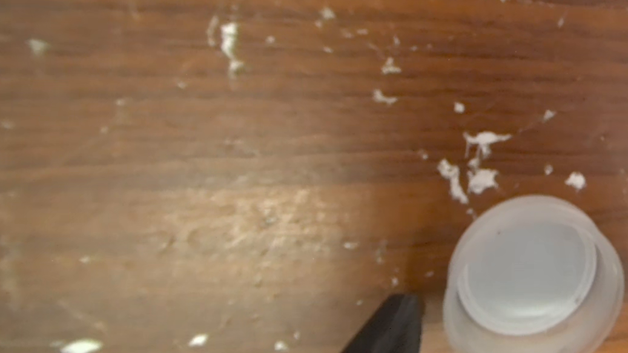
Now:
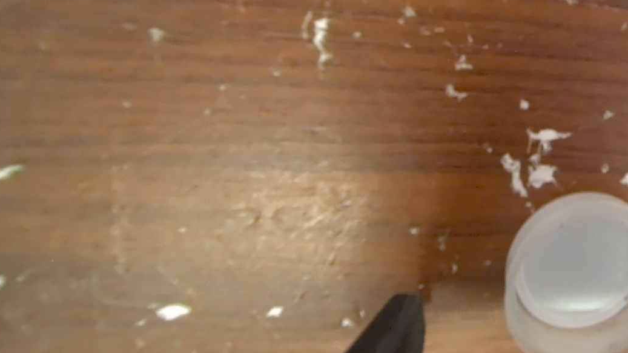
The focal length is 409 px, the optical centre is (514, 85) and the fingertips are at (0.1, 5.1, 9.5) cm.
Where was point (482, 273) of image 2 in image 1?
[424, 285]
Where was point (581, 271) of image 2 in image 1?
[529, 277]
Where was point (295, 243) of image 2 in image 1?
[216, 266]
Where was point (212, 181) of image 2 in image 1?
[116, 204]
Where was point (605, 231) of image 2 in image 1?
[552, 235]
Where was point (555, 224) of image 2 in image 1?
[496, 230]
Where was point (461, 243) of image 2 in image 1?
[400, 255]
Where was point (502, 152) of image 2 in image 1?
[438, 158]
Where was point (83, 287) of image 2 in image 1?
out of view
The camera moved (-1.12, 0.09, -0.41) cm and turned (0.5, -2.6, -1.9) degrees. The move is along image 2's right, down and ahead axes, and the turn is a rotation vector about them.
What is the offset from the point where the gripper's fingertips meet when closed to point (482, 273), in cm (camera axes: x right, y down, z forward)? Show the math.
Same point in image 1: (424, 285)
Lens distortion: small
Corrected for the turn = (424, 285) rotated by (-0.5, 2.6, 1.9) degrees = (436, 285)
Parallax in x = 436 - 482 = -46 px
Pixels from centre = 436 - 514 = -78 px
Depth = (focal length × move right - pixels from centre × move ahead) / parallax = (409 × (-1.12) - (-78) × (-0.41)) / (-46) = (-458.08 - 31.98) / (-46) = -490.06 / (-46) = 10.7 cm
Right of the camera ≈ -0.8 cm
Down from the camera ≈ 4.6 cm
Offset = (right, down, depth) - fingertips = (-0.8, 4.6, 10.7) - (0.1, 5.1, 9.5) = (-0.9, -0.5, 1.2) cm
Would the fingertips close on that exact spot? maybe
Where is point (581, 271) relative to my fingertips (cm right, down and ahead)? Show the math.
Same point in image 1: (529, 277)
Lens distortion: small
Corrected for the turn = (529, 277) rotated by (-0.5, 2.6, 1.9) degrees = (541, 283)
Parallax in x = 541 - 581 = -40 px
Pixels from centre = 541 - 514 = 27 px
Depth = (focal length × move right - pixels from centre × move ahead) / parallax = (409 × (-1.12) - 27 × (-0.41)) / (-40) = (-458.08 - (-11.07)) / (-40) = -447.01 / (-40) = 11.2 cm
Right of the camera ≈ 1.8 cm
Down from the camera ≈ 4.8 cm
Offset = (right, down, depth) - fingertips = (1.8, 4.8, 11.2) - (0.1, 5.1, 9.5) = (1.7, -0.3, 1.7) cm
Would the fingertips close on that exact spot? no
